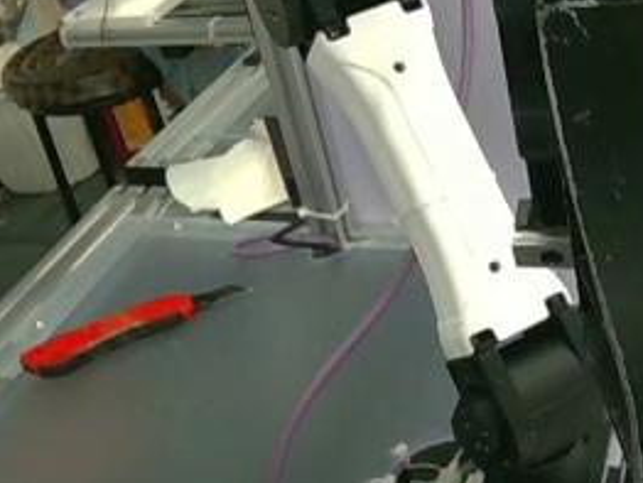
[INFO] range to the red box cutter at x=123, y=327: 77.9cm.
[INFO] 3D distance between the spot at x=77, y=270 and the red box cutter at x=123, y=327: 11.6cm.
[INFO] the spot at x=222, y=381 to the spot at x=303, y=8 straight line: 33.4cm.
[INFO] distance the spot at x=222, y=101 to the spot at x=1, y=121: 149.4cm.
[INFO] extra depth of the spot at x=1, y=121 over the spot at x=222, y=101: 133.7cm.
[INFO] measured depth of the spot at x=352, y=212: 85.6cm.
